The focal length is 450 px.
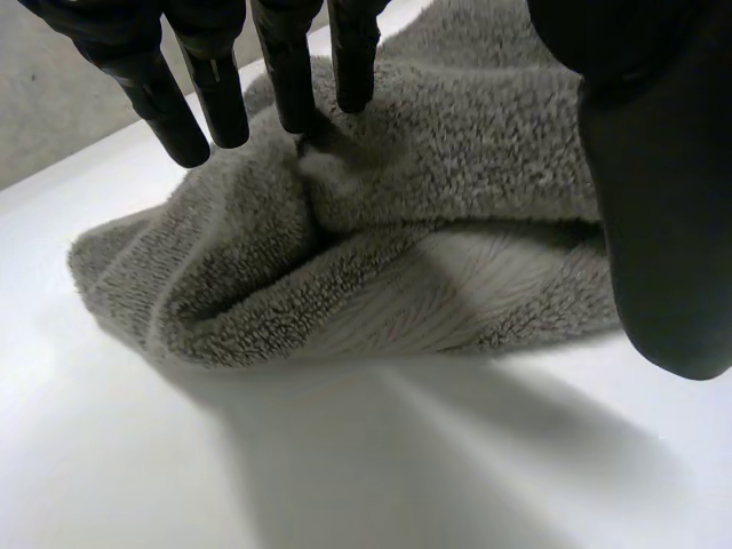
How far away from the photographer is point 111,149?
0.58m

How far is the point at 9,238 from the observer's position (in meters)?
0.43

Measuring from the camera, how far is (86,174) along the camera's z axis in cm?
52.6

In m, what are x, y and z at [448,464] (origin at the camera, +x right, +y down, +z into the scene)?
(0.029, 0.067, 0.161)

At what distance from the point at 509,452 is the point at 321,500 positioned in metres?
0.07

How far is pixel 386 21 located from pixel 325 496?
706mm

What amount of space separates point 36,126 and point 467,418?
70.0cm

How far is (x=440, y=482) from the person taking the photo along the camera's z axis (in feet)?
0.51

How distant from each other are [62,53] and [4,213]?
24.1cm

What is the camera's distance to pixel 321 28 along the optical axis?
29.78 inches

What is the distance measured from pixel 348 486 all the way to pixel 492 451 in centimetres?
5.4

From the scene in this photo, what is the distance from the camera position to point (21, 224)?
17.63 inches

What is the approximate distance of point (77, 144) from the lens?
0.64m

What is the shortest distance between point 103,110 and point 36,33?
0.357 ft

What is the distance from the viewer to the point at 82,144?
2.092 feet

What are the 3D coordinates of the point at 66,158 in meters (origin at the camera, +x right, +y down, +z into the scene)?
(-0.423, -0.169, 0.626)

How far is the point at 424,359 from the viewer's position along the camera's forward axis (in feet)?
0.63

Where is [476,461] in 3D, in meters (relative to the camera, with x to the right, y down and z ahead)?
(0.039, 0.065, 0.159)
